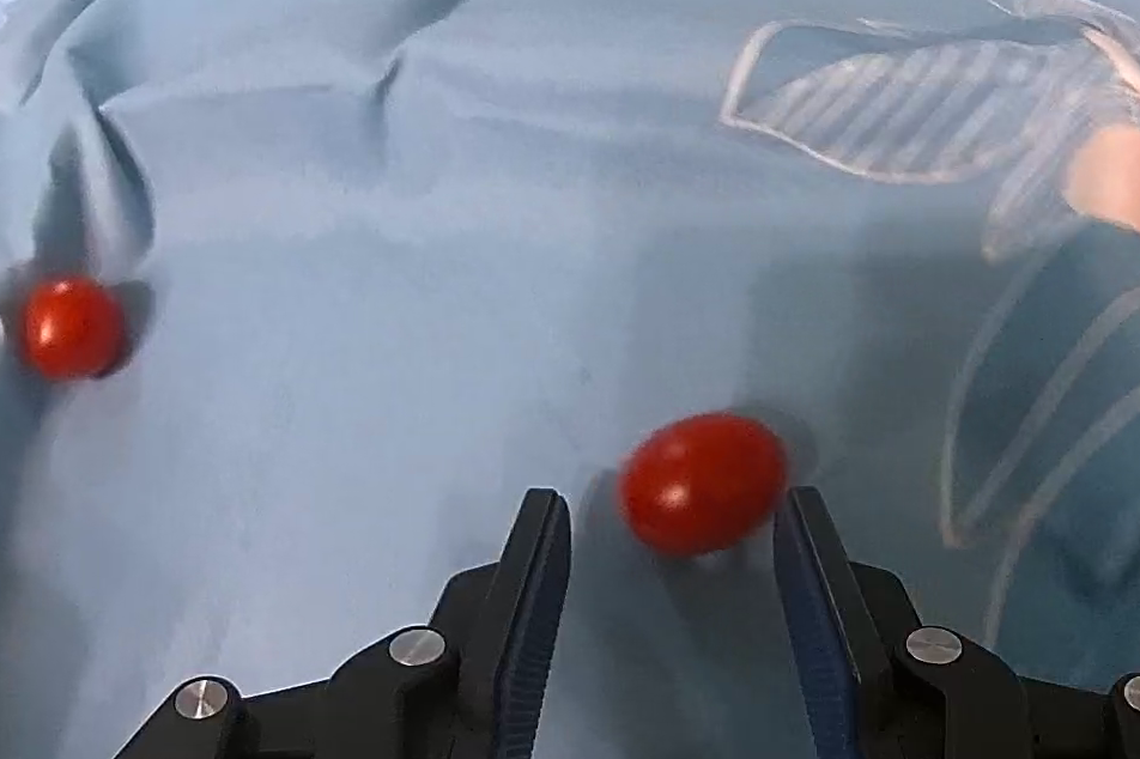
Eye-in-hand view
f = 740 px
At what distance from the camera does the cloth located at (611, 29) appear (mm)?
It's roughly 166 millimetres from the lens.

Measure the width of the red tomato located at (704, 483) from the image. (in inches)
About 1.1 inches across.

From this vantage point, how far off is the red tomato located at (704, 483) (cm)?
Estimated at 11.7 centimetres.

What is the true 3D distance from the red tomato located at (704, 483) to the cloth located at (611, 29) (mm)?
It's about 109 millimetres.

